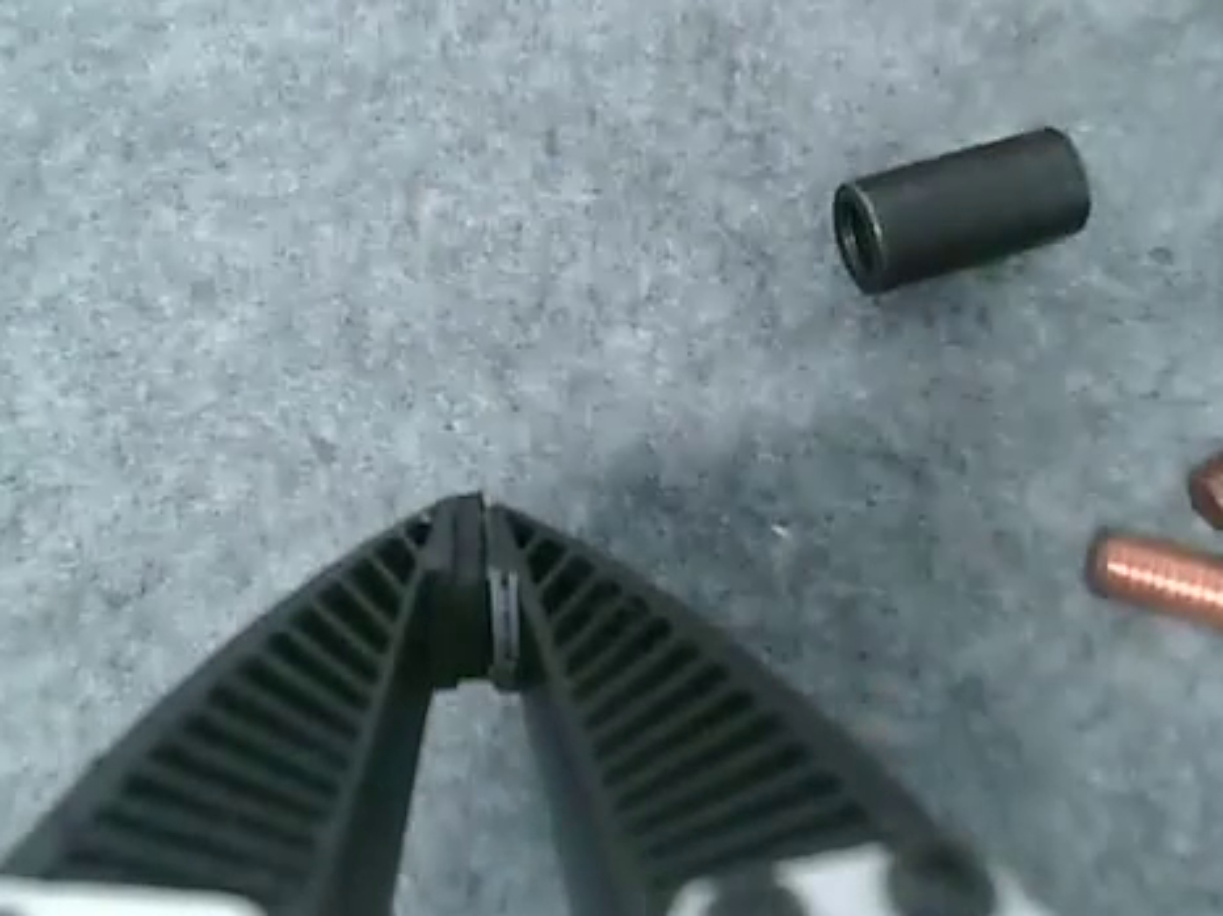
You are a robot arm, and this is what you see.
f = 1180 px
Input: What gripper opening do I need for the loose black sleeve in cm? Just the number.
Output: 1.8
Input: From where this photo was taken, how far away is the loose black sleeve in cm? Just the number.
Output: 17.5
